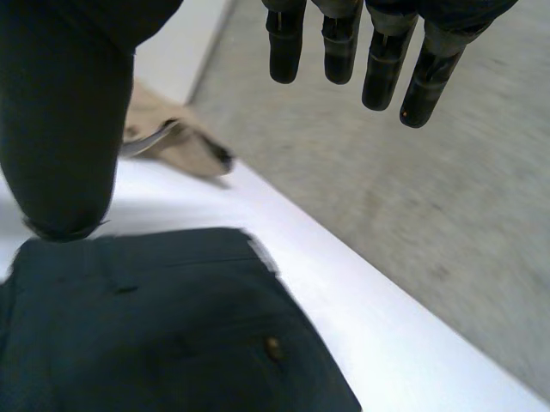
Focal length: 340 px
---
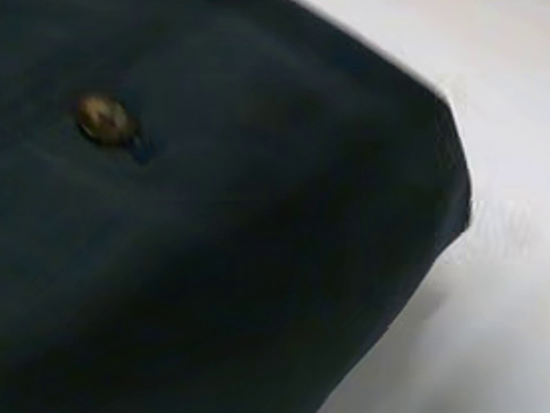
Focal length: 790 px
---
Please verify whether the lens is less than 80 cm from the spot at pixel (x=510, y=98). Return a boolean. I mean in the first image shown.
True
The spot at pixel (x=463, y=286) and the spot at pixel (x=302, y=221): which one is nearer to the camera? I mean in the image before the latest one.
The spot at pixel (x=463, y=286)
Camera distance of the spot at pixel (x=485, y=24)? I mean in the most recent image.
54.5 cm
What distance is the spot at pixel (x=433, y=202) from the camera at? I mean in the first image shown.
62.7 cm
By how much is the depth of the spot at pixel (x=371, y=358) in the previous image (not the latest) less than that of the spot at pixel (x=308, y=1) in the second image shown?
10.0 cm
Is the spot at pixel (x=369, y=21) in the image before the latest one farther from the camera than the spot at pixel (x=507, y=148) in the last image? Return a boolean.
True
